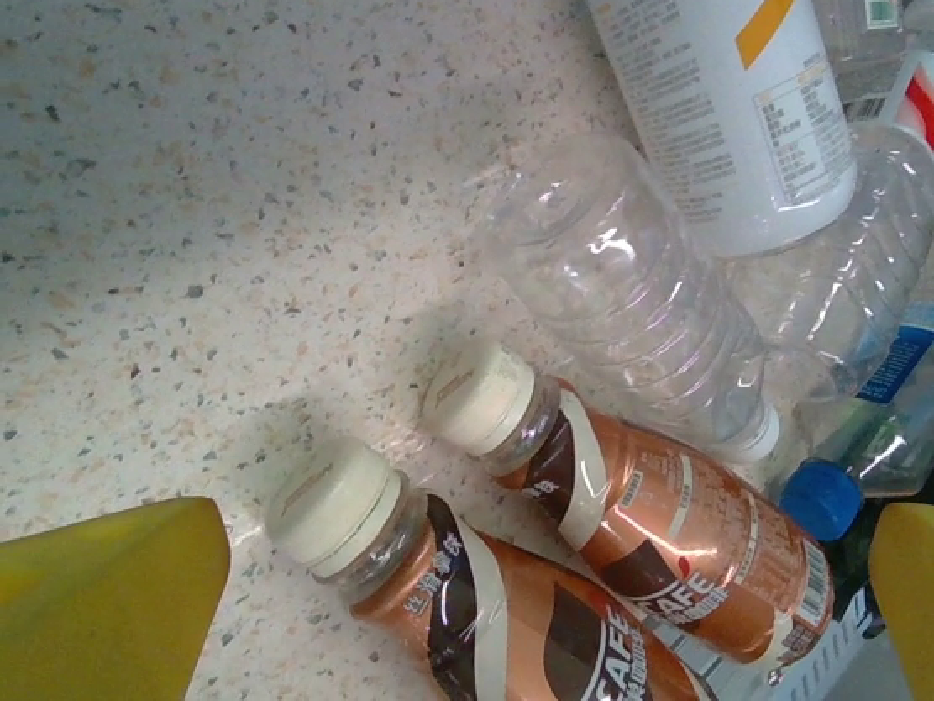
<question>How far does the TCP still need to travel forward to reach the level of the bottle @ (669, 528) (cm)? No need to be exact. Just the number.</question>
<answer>8</answer>
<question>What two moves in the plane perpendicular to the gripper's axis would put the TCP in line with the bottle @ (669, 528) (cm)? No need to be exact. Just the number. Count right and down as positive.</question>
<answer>4, 8</answer>
